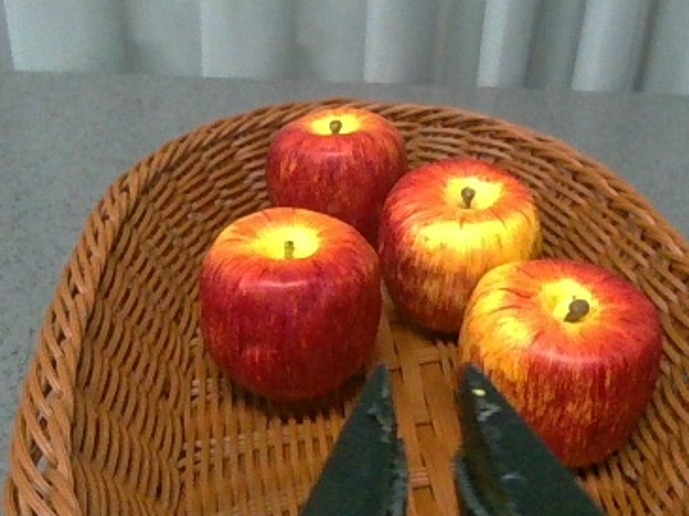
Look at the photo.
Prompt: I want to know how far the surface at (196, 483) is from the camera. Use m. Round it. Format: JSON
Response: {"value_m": 0.27}

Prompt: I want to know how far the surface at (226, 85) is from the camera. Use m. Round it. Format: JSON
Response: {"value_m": 0.63}

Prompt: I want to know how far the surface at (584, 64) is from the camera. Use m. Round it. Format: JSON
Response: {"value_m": 0.65}

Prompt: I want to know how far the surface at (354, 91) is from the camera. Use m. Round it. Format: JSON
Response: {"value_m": 0.64}

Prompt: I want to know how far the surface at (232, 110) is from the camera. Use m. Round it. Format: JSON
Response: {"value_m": 0.58}

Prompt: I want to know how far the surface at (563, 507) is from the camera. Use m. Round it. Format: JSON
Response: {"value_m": 0.07}

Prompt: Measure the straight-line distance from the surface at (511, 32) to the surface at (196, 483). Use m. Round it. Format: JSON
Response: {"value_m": 0.49}

